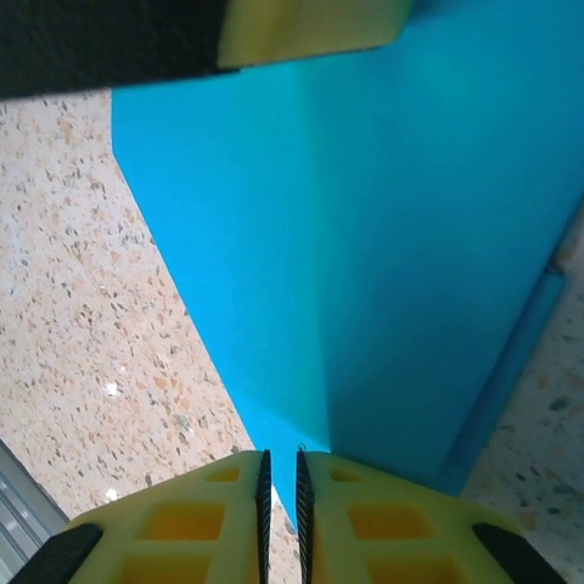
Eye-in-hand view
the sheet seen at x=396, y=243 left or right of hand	Right
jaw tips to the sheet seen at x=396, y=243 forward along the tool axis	0.2 in
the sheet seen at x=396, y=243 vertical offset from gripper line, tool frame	1.8 in up
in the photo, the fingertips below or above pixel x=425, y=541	Above
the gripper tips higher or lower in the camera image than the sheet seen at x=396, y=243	Lower
